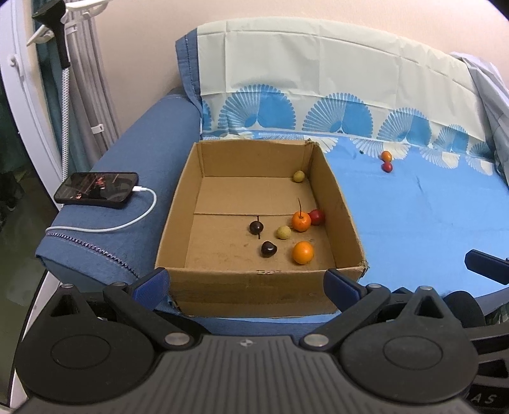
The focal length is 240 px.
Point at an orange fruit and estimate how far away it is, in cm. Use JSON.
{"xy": [303, 252], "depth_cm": 37.9}
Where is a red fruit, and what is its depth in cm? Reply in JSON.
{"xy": [317, 216], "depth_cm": 45.2}
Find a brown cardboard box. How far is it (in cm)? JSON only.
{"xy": [232, 183], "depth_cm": 55.9}
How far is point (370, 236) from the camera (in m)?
0.47
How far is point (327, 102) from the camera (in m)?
0.71
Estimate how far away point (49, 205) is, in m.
0.84
